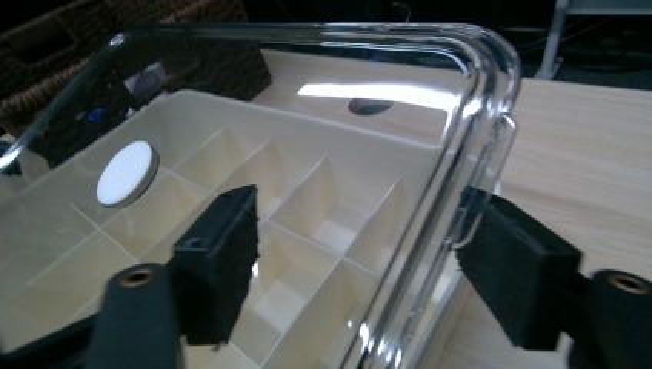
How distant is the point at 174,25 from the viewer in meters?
0.321

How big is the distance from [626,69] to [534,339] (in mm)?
1734

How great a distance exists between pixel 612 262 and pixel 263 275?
206 millimetres

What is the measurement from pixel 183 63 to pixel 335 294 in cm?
29.2

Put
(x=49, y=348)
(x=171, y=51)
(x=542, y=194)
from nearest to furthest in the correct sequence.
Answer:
(x=49, y=348) < (x=542, y=194) < (x=171, y=51)

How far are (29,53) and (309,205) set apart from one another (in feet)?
1.894

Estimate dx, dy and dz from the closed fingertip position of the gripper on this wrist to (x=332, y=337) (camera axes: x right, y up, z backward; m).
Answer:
(-0.005, -0.082, -0.080)

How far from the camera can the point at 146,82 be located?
0.323 m

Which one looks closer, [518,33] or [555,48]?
[555,48]

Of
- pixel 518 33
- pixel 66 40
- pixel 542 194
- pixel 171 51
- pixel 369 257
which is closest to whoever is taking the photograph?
pixel 369 257

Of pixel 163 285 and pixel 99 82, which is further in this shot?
pixel 99 82

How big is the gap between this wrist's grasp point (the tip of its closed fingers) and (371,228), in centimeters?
8.2

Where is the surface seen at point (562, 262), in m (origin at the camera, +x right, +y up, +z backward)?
(0.045, -0.015, -0.063)

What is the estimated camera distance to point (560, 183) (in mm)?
230

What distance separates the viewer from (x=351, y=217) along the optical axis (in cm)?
25.0

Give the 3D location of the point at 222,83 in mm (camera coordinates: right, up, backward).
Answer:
(-120, 117, -387)

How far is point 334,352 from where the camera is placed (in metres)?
0.190

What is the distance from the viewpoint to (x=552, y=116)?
10.95 inches

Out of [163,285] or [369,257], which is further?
[369,257]

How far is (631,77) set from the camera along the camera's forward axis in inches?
49.71

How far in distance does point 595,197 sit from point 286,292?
0.695ft

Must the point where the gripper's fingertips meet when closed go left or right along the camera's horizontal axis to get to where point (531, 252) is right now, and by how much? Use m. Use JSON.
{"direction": "right", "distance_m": 0.032}

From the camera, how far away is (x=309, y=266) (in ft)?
0.726

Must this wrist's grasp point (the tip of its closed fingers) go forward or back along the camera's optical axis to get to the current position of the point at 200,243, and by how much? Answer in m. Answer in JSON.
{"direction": "back", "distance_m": 0.042}

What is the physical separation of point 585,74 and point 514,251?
1681 mm

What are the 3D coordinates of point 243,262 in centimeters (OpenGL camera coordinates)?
(-2.1, -2.0, -8.5)

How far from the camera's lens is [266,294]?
0.740 ft
